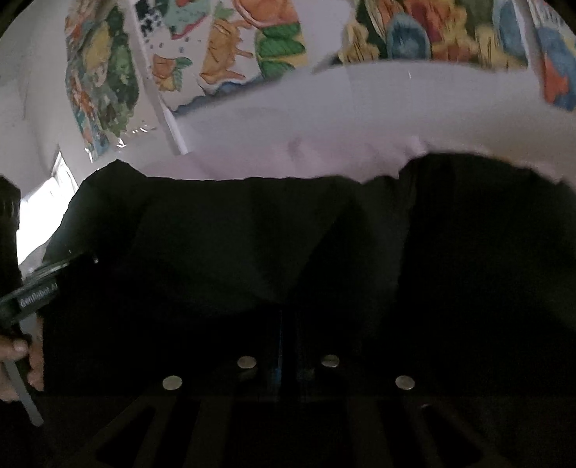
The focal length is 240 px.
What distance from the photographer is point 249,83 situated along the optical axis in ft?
0.873

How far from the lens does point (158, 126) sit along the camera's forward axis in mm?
382

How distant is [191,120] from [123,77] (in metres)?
0.228

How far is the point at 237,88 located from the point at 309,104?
102 millimetres

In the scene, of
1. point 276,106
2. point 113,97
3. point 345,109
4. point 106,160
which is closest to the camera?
point 345,109

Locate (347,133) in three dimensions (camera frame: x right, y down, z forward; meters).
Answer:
(0.068, -0.116, 0.253)

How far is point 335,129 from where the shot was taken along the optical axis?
0.268 m

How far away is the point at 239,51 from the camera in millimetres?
237

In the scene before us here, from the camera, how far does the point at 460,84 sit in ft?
0.542

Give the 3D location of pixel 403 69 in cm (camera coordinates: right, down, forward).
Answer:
(12.1, -17.7, 18.9)

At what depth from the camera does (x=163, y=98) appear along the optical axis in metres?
0.327

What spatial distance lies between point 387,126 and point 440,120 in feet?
0.209

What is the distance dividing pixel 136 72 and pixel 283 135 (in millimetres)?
333

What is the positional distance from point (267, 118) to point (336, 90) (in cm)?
10.1

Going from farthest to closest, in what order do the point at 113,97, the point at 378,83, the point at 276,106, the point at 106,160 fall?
the point at 106,160
the point at 113,97
the point at 276,106
the point at 378,83

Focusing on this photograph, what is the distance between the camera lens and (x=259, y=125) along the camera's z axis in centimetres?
30.7

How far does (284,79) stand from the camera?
0.249 metres

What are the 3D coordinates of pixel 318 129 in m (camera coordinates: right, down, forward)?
(0.038, -0.131, 0.278)

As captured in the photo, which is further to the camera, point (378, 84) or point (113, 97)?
point (113, 97)

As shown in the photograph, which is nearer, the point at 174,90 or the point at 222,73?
the point at 222,73

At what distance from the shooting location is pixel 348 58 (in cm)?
20.6

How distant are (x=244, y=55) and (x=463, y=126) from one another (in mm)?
271

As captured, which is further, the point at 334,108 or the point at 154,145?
the point at 154,145
